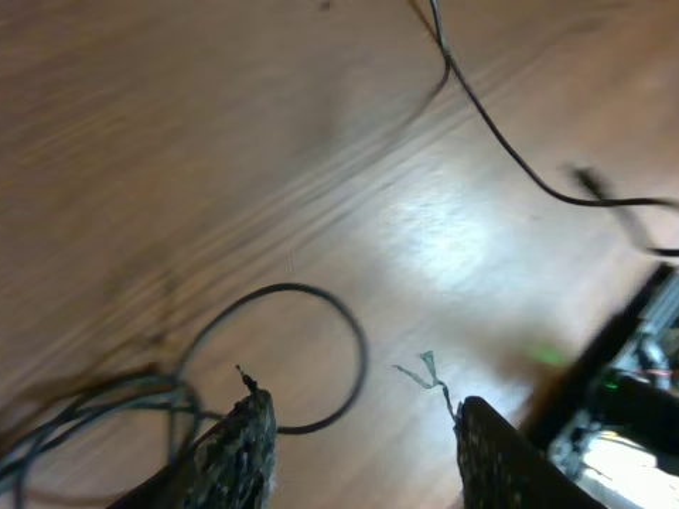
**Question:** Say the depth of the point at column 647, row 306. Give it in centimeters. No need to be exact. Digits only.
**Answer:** 52

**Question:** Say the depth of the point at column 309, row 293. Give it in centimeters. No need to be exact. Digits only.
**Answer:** 29

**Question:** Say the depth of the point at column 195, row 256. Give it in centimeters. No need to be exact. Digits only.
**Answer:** 25

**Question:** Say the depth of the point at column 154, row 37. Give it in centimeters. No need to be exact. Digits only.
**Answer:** 21

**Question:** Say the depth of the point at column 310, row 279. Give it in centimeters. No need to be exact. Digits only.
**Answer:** 28

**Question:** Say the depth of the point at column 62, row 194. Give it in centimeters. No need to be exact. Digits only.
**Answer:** 21

